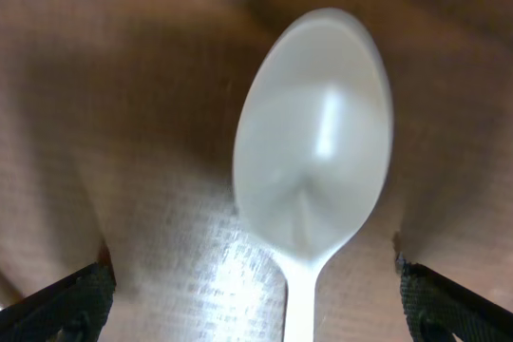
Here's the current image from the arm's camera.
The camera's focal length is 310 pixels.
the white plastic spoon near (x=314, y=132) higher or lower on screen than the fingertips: higher
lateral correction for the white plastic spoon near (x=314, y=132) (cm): right: 1.6
